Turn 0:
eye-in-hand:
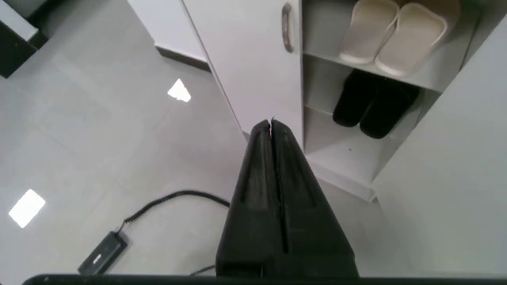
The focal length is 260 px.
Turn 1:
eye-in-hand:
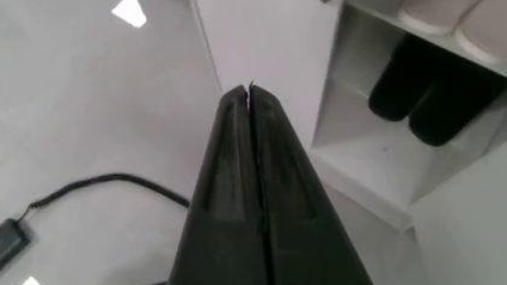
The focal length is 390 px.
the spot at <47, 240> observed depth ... 101.4 cm
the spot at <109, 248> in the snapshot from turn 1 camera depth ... 99.3 cm
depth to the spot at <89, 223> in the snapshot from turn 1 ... 101.5 cm
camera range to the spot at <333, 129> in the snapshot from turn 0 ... 91.5 cm
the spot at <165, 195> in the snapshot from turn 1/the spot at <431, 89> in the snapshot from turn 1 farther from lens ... the spot at <165, 195> in the snapshot from turn 1
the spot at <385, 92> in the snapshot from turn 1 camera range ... 72.5 cm
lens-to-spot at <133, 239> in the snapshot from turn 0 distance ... 103.0 cm
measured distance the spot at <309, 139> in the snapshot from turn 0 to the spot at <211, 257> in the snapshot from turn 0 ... 54.7 cm
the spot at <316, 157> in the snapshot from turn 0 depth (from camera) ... 87.5 cm
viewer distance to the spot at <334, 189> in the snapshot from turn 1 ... 95.8 cm
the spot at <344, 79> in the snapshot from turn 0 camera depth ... 74.3 cm
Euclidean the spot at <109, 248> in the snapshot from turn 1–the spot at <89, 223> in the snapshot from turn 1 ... 8.8 cm
